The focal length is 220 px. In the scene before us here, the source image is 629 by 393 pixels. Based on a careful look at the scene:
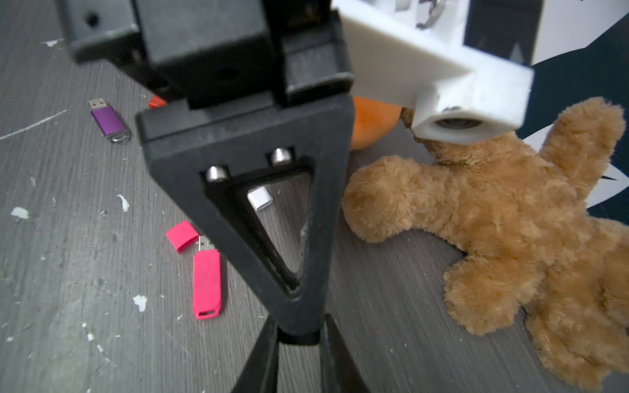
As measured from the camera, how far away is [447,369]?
17.9 cm

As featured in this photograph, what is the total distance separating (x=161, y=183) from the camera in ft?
0.218

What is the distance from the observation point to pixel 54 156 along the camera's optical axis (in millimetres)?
182

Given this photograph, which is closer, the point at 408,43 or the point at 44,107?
the point at 408,43

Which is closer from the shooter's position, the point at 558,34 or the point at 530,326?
the point at 530,326

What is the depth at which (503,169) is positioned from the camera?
0.632 ft

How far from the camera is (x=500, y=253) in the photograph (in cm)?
19.7

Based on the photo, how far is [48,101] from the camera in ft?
0.674

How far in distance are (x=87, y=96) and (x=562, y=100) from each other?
2.011 feet

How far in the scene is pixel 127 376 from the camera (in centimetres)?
13.1

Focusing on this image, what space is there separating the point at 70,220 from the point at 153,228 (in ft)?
0.185

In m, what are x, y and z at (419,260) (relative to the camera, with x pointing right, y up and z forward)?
(0.117, -0.059, 0.221)

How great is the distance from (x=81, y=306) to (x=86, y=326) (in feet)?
0.042

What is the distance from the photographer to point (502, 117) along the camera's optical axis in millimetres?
79

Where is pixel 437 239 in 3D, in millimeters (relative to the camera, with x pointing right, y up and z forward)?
(146, -42, 239)

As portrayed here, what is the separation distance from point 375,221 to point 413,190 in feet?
0.114

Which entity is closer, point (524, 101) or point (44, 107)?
point (524, 101)

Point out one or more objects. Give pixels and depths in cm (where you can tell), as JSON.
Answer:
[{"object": "pink cap", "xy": [182, 236], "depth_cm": 16.9}, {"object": "purple drive", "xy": [109, 119], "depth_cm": 20.4}, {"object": "pink drive", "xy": [206, 282], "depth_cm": 15.6}, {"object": "white cap", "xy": [260, 199]}]
